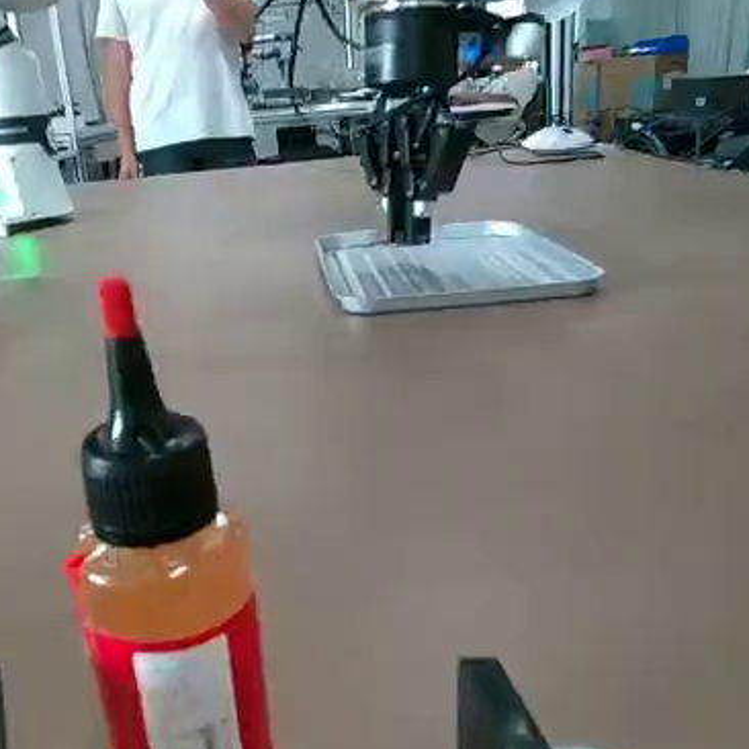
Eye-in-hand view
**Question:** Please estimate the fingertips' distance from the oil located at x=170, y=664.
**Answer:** Approximately 1.0 inches

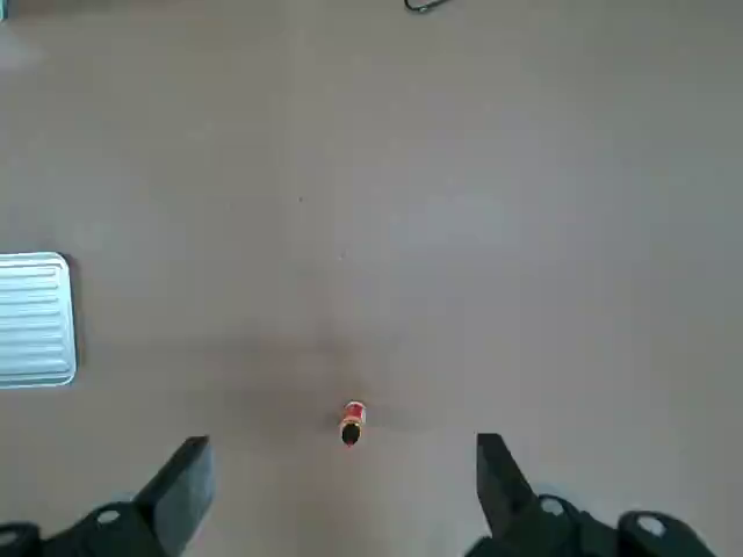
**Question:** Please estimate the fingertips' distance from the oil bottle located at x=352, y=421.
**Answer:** Approximately 17.7 inches

